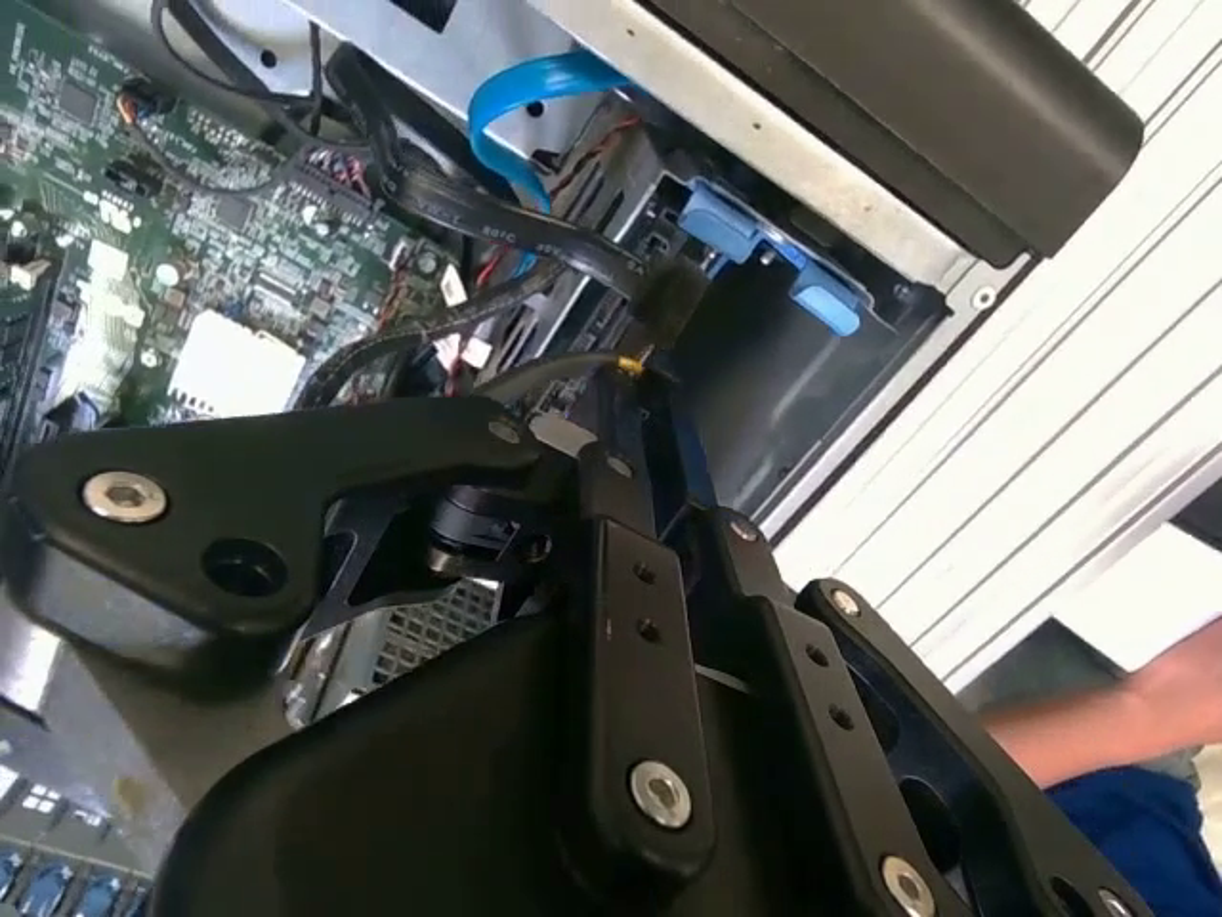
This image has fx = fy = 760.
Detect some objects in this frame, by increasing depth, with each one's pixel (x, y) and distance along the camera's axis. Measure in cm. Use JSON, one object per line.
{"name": "blue ribbon cable", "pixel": [573, 73], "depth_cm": 14.2}
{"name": "blue plastic latch", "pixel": [709, 218], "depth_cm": 15.7}
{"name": "blue plastic latch", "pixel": [816, 289], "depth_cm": 16.5}
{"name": "green circuit board", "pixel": [306, 262], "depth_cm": 30.6}

